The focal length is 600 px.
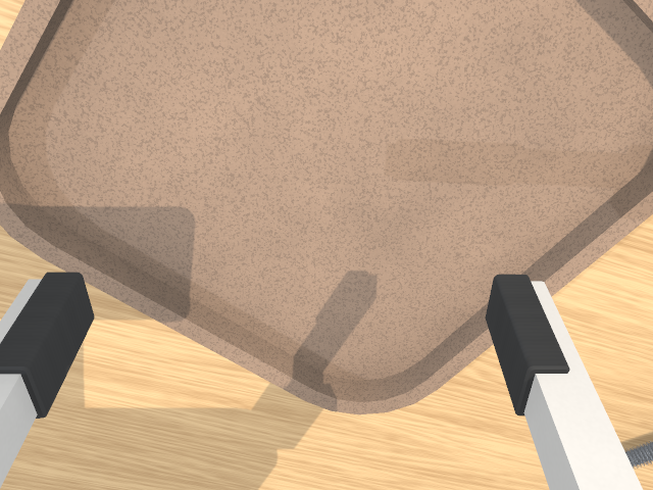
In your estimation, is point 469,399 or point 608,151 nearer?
point 608,151

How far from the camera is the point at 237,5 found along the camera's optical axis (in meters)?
0.177

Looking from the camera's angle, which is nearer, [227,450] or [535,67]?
[535,67]

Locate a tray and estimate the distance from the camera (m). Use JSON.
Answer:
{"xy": [338, 165], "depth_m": 0.204}

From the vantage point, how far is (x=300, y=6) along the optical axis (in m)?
0.177

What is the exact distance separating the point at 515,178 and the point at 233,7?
108 mm

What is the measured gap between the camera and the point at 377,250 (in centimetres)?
22.2

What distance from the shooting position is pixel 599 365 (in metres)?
0.256

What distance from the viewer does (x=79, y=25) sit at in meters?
0.181

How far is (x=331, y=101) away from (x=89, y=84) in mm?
76

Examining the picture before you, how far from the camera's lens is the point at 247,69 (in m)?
0.187

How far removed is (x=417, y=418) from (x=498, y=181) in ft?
0.410

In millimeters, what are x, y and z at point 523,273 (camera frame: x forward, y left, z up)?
(226, -76, -11)

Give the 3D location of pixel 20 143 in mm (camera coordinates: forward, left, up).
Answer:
(202, 101, 34)

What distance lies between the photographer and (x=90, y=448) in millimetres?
288

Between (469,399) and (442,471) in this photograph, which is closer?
(469,399)

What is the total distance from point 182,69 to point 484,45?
0.094 metres

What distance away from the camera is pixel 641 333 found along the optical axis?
246 mm
